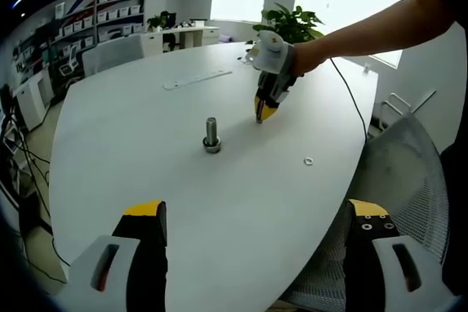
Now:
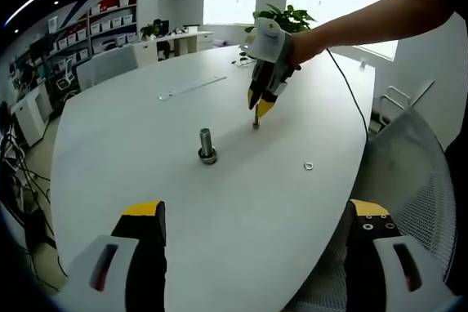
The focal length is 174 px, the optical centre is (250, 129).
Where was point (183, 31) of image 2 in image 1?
[189, 25]
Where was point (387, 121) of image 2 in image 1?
[385, 126]
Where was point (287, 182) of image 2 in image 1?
[287, 176]
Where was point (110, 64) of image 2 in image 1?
[116, 53]
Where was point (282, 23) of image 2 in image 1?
[289, 24]
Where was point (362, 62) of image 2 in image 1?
[365, 67]
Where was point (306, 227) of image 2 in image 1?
[304, 220]
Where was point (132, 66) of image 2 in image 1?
[138, 56]
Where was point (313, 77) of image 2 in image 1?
[315, 79]
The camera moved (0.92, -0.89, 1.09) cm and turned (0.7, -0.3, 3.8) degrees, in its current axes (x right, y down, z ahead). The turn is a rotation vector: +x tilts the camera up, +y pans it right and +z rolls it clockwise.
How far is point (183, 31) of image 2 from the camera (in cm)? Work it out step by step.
Match in image 1: (189, 25)
Lens distortion: too large to triangulate
Estimated depth ≈ 279.9 cm
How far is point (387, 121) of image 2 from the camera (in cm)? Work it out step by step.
Match in image 1: (385, 126)
Lens distortion: too large to triangulate
Estimated depth ≈ 127.4 cm
